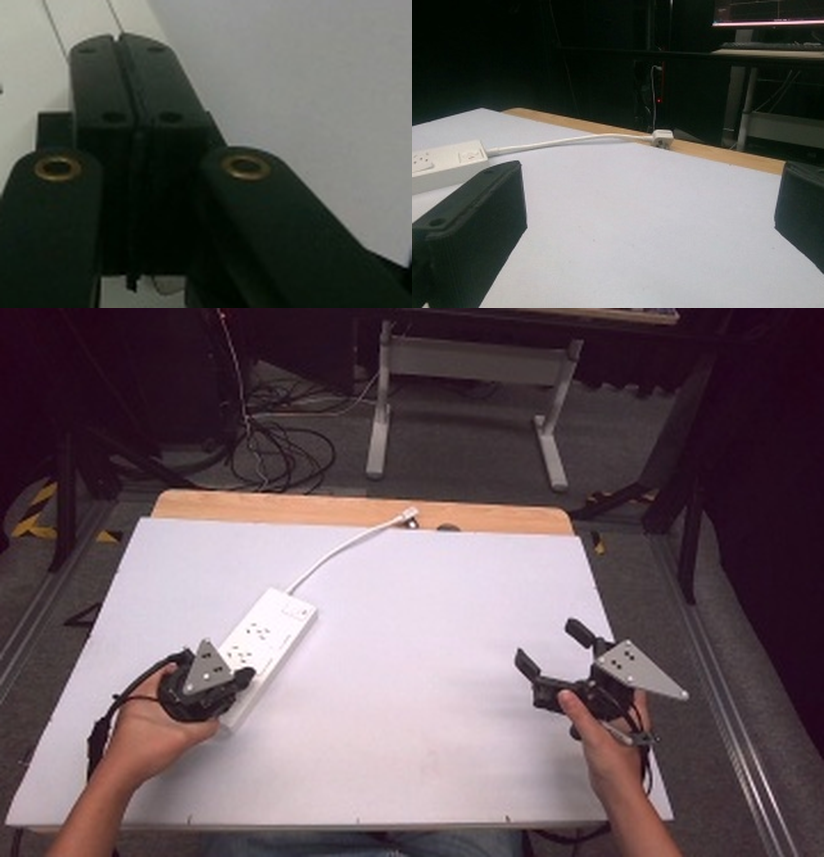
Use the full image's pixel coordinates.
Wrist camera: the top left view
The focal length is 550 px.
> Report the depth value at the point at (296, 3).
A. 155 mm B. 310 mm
A
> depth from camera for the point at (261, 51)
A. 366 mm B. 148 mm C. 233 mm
B
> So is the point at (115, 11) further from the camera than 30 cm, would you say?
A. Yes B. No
B
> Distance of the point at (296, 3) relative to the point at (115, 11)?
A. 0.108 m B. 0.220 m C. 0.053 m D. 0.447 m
C
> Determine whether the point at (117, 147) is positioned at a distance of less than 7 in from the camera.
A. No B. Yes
B
